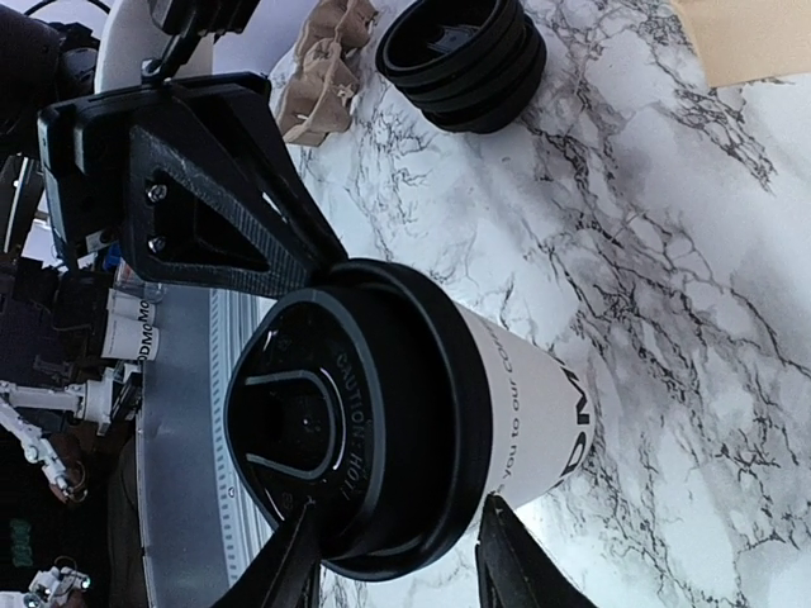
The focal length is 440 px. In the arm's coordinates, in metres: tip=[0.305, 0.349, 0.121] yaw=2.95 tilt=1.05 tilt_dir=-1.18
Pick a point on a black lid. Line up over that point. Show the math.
Black lid: at (359, 414)
Going straight down, the gripper lands at: (399, 521)
Offset right in the image ~ 0.001 m
Offset up in the image ~ 0.026 m
Image right, in the arm's axes = (cos(yaw), sin(yaw)) = (cos(2.95), sin(2.95)) = (-0.982, 0.190)
Image up, in the arm's axes = (-sin(yaw), cos(yaw)) = (-0.190, -0.982)
Move = offset right * image right + offset up * image up = 0.001 * (-0.982, 0.190) + 0.026 * (-0.190, -0.982) = (-0.006, -0.025) m
Target = tip + move = (0.305, 0.349) + (-0.006, -0.025) = (0.299, 0.324) m
Distance to move = sqrt((-0.006)**2 + (-0.025)**2) = 0.026 m
Lined up to begin with (within 0.02 m)? 0.026 >= 0.02, so no
